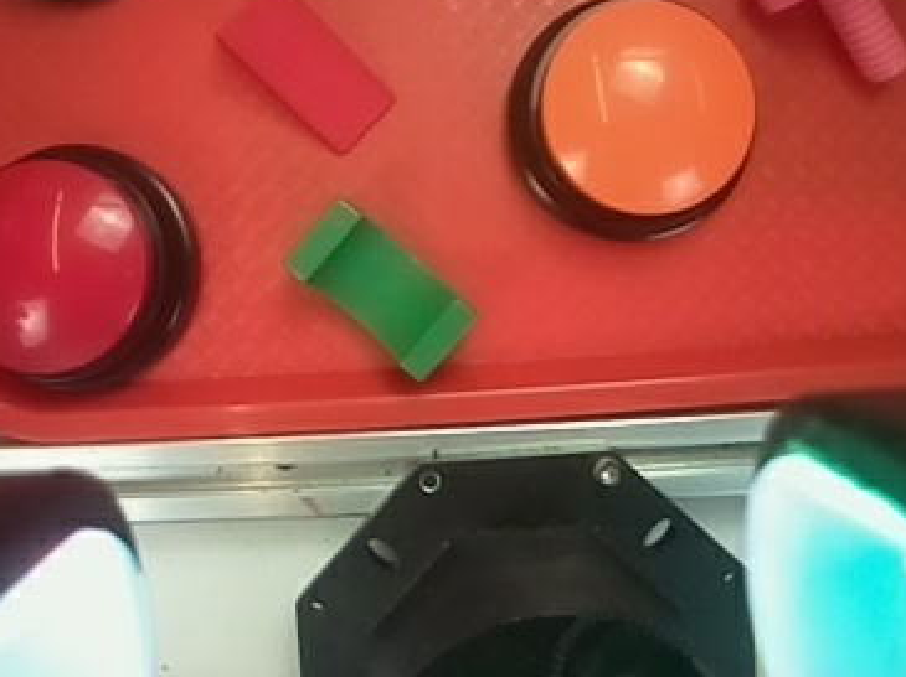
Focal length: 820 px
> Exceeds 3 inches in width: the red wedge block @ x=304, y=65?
no
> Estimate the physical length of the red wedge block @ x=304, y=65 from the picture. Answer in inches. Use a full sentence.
Lengthwise, the red wedge block @ x=304, y=65 comes in at around 2.5 inches.
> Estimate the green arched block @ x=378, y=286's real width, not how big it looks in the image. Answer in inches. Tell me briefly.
In reality, the green arched block @ x=378, y=286 is 1.2 inches wide.
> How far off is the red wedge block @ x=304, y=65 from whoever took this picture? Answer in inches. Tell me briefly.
The depth of the red wedge block @ x=304, y=65 is 11.7 inches.
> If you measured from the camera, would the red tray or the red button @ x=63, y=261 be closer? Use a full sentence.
Of the red tray and the red button @ x=63, y=261, the shallower in depth is the red button.
